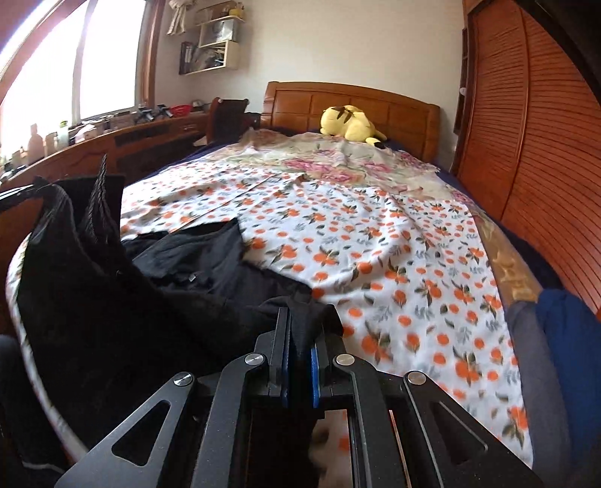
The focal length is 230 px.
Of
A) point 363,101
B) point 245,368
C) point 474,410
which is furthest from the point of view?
point 363,101

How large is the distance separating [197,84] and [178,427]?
2757mm

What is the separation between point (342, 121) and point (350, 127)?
0.265 feet

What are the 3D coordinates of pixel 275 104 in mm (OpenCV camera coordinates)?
(-212, -1387, 1763)

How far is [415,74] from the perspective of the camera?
4.351 ft

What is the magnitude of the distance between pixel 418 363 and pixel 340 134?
1745 mm

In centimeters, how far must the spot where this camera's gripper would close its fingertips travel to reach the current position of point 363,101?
206.8

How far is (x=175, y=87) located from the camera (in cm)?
155.3

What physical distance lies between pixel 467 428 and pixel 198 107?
8.908 feet

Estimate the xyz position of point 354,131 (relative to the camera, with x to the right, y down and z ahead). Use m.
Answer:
(0.406, -0.961, 1.528)

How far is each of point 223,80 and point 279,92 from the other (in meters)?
0.648

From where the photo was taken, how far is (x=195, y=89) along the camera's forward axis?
1809mm

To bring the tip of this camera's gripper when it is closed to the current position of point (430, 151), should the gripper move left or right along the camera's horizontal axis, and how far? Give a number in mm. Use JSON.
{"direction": "right", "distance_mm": 1116}

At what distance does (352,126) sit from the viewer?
1.526m

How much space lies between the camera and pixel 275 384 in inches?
2.67

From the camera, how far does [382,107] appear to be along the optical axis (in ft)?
5.175

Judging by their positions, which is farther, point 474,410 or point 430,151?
point 430,151

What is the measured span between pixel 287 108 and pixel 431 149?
1300 millimetres

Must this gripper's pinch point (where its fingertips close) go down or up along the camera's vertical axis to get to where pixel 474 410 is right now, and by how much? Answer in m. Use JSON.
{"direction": "down", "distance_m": 0.127}

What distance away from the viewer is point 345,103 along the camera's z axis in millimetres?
1628

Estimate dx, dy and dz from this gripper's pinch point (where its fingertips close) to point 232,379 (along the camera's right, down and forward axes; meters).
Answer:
(-0.022, 0.000, -0.064)

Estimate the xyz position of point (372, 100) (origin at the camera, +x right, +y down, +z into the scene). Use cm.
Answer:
(60.6, -133.2, 156.7)

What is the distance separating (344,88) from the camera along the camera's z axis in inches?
61.87

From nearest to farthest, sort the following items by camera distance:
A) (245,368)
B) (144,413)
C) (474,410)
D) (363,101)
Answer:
(144,413) < (245,368) < (474,410) < (363,101)

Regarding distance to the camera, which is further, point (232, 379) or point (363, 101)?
point (363, 101)

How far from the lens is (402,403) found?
6.0 centimetres
